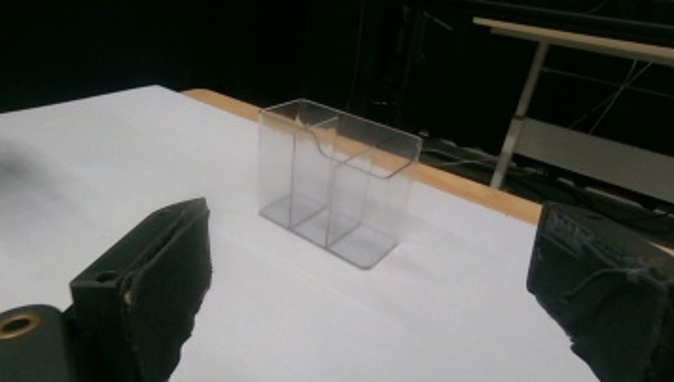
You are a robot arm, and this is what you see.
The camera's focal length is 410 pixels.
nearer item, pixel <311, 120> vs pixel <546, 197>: pixel <311, 120>
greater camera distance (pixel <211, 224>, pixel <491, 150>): pixel <491, 150>
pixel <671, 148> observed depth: 156 cm
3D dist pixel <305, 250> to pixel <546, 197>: 181 cm
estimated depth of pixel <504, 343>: 28 cm
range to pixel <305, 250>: 35 cm
